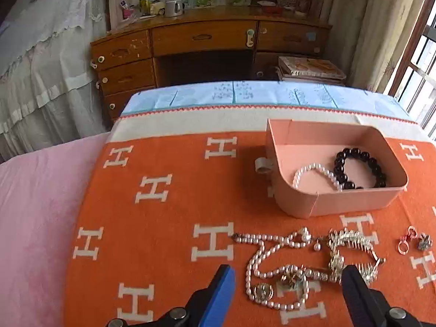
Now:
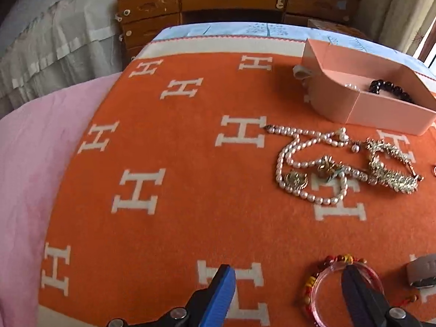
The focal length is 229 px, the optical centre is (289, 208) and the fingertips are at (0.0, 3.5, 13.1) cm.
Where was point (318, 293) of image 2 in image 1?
out of view
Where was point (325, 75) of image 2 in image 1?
[283, 178]
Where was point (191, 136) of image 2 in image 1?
[169, 249]
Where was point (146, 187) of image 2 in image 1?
[141, 302]
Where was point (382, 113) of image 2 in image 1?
[343, 204]
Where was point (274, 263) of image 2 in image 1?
out of view
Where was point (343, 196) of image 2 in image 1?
[305, 300]
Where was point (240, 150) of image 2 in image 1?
[213, 264]
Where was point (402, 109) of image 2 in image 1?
[364, 196]
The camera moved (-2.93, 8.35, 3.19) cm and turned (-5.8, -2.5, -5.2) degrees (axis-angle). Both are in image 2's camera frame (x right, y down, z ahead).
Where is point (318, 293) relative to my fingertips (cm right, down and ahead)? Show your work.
Match in image 1: out of view, so can't triangulate
Estimated depth: about 15.9 cm
Right of the camera: about 2.2 cm
Down from the camera: about 6.3 cm
From the fingertips = (right, down, depth) - fingertips = (2.2, 6.3, 15.9) - (0.0, 3.5, 13.1) = (2.2, 2.8, 2.8) cm
Between the fingers? no
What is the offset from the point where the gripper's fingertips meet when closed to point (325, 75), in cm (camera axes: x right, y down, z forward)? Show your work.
Match in image 1: (283, 178)
Lens distortion: too large to triangulate
Estimated depth: about 20.8 cm
Right of the camera: about 3.8 cm
Down from the camera: about -13.9 cm
From the fingertips = (right, down, depth) - fingertips = (3.8, -13.9, 20.8) - (0.0, 3.5, 13.1) = (3.8, -17.4, 7.7) cm
Between the fingers? no
